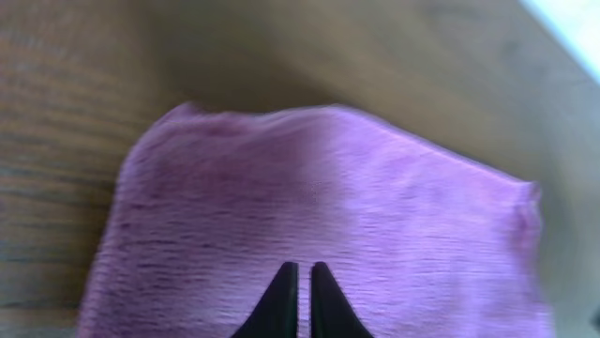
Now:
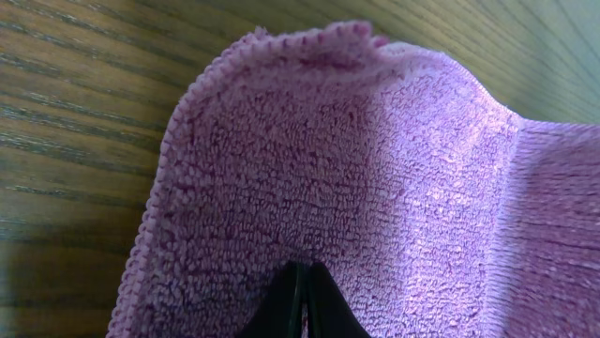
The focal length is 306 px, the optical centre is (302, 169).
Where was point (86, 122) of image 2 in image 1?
[60, 172]
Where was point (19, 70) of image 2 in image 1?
[13, 141]
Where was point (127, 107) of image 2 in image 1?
[91, 160]
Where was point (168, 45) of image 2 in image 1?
[120, 114]
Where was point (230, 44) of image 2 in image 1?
[167, 109]
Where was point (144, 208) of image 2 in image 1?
[104, 231]
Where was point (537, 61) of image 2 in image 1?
[440, 95]
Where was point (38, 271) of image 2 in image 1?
[24, 280]
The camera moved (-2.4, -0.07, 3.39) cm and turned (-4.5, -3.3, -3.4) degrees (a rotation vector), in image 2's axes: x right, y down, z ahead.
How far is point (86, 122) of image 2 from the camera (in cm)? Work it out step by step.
In image 1: (60, 172)
Lens distortion: small
Without the rotation = (60, 172) rotated by (4.5, 3.3, 3.4) degrees = (87, 135)
Shift in y = 135 - 122 = 13 px
Pixels from centre = 135 - 169 = -34 px
Depth = (focal length × move down - pixels from centre × move ahead) / shift = (306 × (-0.07) - (-34) × 3.39) / 13 = (-21.42 - (-115.26)) / 13 = 93.84 / 13 = 7.2 cm
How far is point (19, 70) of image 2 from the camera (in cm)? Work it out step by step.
In image 1: (13, 141)
Lens distortion: small
Without the rotation = (13, 141) rotated by (4.5, 3.3, 3.4) degrees = (44, 103)
Shift in y = 103 - 70 = 33 px
Pixels from centre = 103 - 169 = -66 px
Depth = (focal length × move down - pixels from centre × move ahead) / shift = (306 × (-0.07) - (-66) × 3.39) / 33 = (-21.42 - (-223.74)) / 33 = 202.32 / 33 = 6.1 cm
